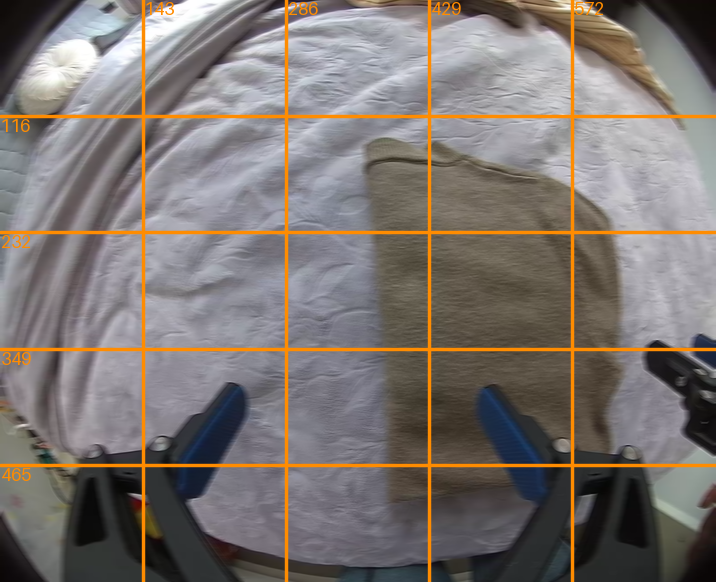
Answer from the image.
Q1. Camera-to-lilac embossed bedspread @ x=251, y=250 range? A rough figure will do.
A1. around 9 inches

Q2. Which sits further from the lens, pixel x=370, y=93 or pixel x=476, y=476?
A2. pixel x=370, y=93

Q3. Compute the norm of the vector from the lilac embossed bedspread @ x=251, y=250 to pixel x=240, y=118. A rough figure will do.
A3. around 7 inches

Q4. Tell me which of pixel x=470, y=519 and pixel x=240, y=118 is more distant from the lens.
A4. pixel x=240, y=118

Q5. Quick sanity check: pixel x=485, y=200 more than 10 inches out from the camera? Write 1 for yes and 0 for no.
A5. 0

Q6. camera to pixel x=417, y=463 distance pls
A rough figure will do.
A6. around 7 inches

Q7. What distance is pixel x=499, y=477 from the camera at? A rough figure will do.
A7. around 6 inches

